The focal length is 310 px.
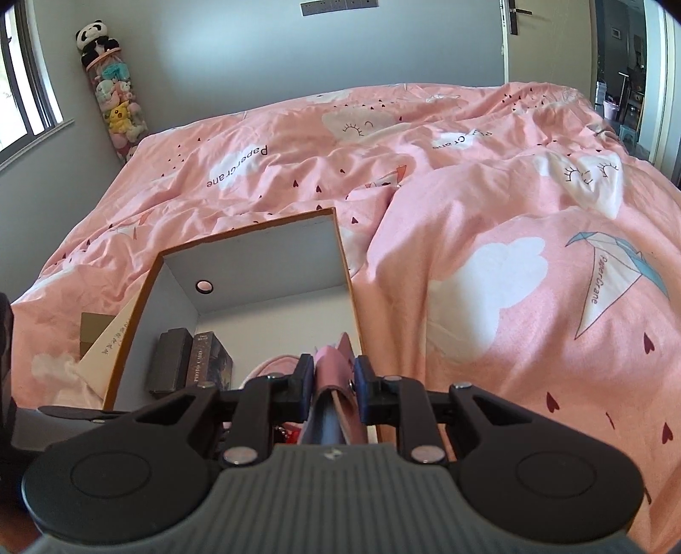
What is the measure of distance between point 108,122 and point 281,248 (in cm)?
207.0

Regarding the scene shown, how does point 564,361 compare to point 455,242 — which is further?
point 455,242

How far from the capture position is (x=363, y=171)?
578 mm

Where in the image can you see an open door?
(553, 46)

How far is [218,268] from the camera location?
0.37 metres

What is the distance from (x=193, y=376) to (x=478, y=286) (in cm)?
27.6

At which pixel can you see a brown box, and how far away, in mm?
(94, 328), 360 mm

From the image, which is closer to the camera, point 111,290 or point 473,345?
point 473,345

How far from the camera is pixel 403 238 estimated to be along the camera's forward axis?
36.5cm

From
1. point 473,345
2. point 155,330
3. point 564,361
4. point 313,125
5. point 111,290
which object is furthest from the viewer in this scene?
point 313,125

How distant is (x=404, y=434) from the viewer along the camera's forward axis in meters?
0.07

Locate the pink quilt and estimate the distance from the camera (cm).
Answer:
[490,192], 36.0 cm

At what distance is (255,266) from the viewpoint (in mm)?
374

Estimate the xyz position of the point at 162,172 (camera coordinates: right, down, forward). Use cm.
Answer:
(-55.4, -37.1, 87.9)

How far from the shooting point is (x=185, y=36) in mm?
1334

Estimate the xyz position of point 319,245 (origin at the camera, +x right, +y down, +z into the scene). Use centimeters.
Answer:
(-1.6, -4.8, 36.3)

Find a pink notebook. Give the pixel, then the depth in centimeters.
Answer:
(336, 362), 14.2 centimeters

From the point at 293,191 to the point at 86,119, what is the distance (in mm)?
1891

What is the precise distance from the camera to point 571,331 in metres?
0.17

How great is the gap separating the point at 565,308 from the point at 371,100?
91.8 cm

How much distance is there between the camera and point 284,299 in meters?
0.41
